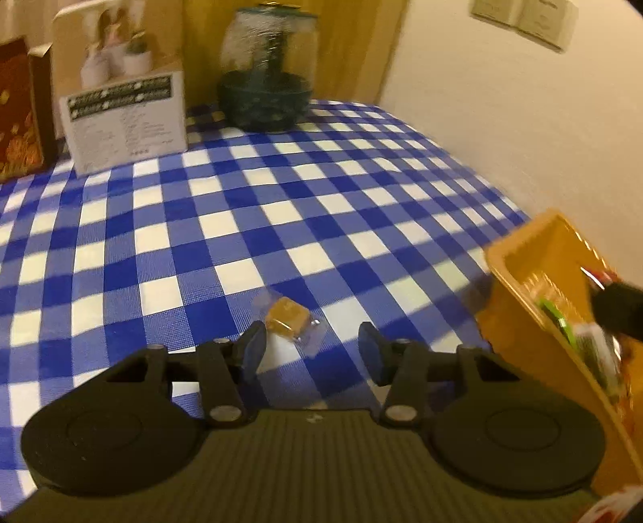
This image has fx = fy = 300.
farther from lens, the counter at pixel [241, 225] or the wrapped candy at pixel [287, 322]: The counter
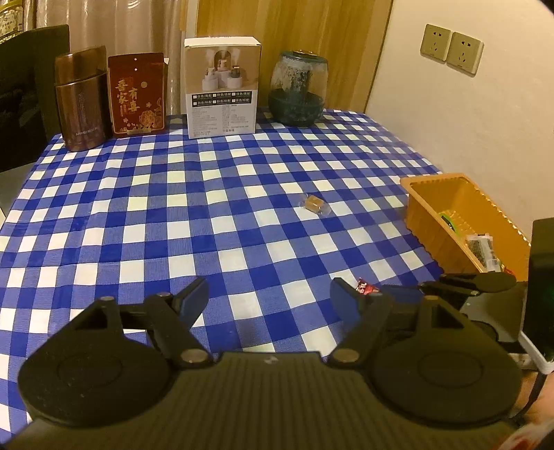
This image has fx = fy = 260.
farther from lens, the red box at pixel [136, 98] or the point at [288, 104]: The point at [288, 104]
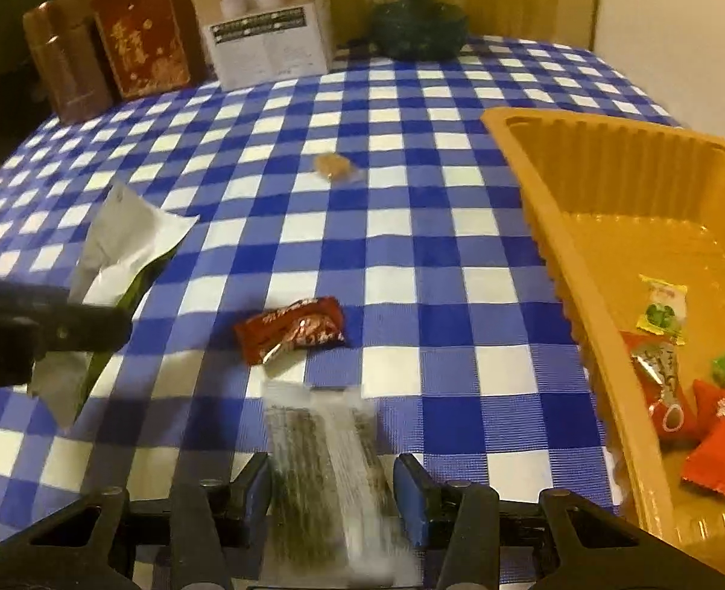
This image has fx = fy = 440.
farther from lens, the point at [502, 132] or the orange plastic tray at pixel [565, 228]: The point at [502, 132]
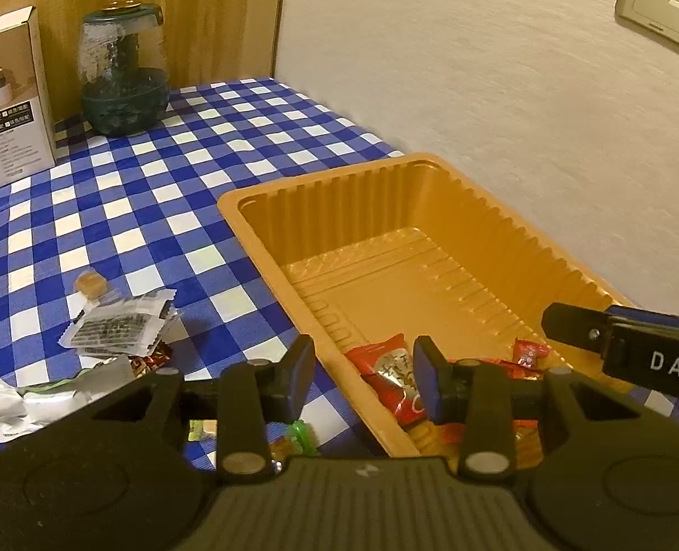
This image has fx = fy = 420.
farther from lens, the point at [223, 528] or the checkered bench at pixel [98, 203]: The checkered bench at pixel [98, 203]
